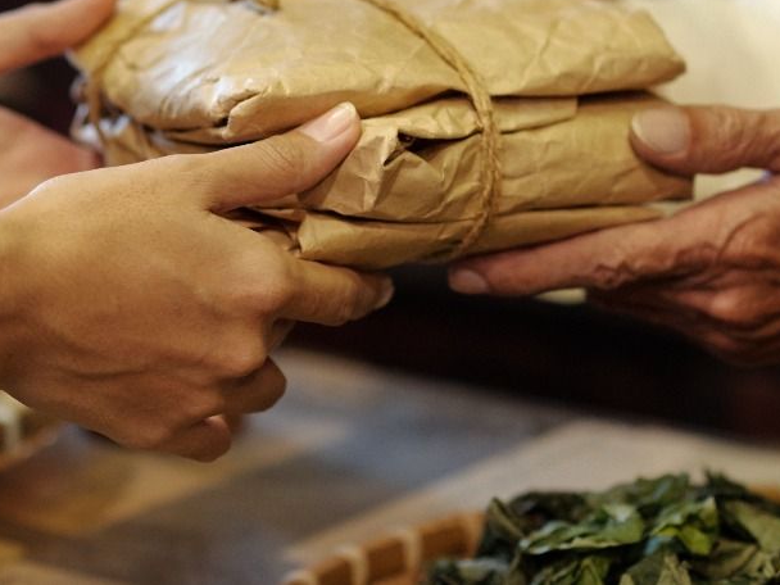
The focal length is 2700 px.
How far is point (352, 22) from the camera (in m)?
0.859
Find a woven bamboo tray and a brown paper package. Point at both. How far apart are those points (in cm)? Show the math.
Woven bamboo tray: pixel (461, 542), depth: about 92.0 cm
Brown paper package: pixel (402, 107), depth: about 84.0 cm
Offset in the image plane: about 14.9 cm
Depth offset = 92.0 - 84.0 = 8.0 cm
Total distance = sqrt(offset in the image plane^2 + depth offset^2) = sqrt(14.9^2 + 8.0^2) = 16.9 cm
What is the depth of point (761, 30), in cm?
113.1
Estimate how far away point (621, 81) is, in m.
0.879
